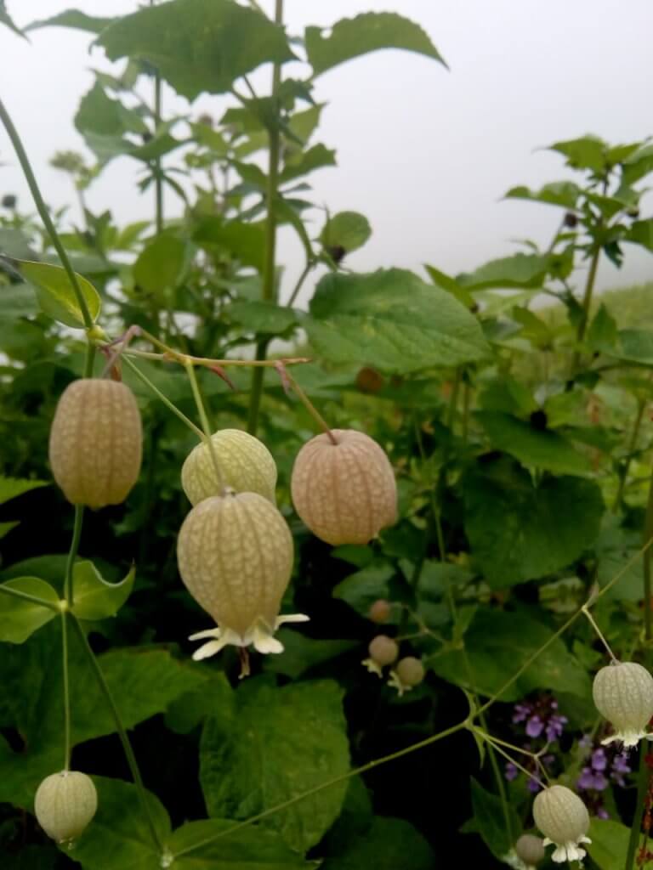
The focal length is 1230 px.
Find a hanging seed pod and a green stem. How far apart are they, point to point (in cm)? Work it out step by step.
Hanging seed pod: at (238, 569), depth ≈ 16.8 cm
Green stem: at (323, 786), depth ≈ 21.5 cm
Gap across the image ≈ 4.4 cm
Depth gap = 21.5 - 16.8 = 4.7 cm
Straight-line distance = sqrt(gap across the image^2 + depth gap^2) = sqrt(4.4^2 + 4.7^2) = 6.4 cm
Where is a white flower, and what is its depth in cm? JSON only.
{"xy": [245, 640], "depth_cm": 17.2}
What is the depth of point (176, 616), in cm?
31.2
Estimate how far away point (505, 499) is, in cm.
28.5
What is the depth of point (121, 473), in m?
0.166
